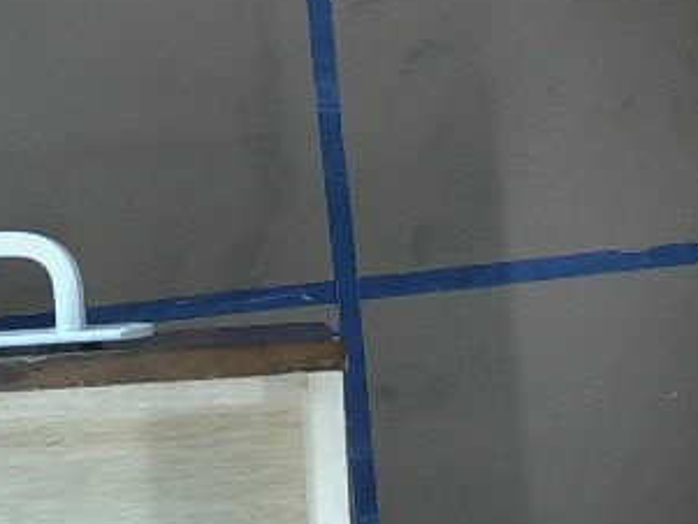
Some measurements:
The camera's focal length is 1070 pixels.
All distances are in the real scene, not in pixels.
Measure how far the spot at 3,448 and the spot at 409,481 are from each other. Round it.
20cm.
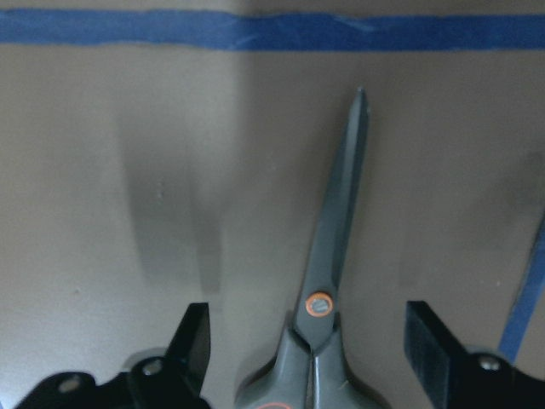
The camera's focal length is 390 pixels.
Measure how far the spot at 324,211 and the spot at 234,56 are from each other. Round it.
6cm.
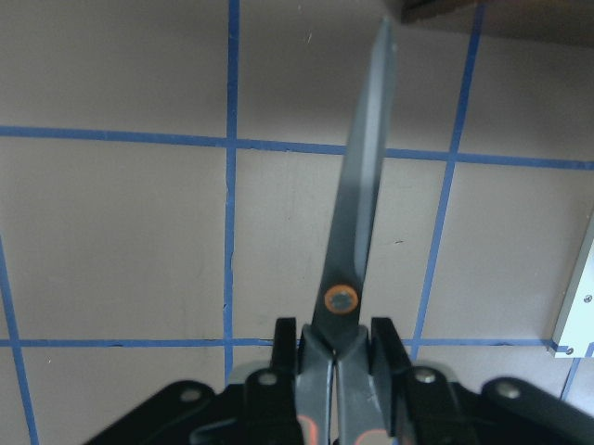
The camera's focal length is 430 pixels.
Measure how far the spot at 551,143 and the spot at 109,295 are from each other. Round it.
51cm.
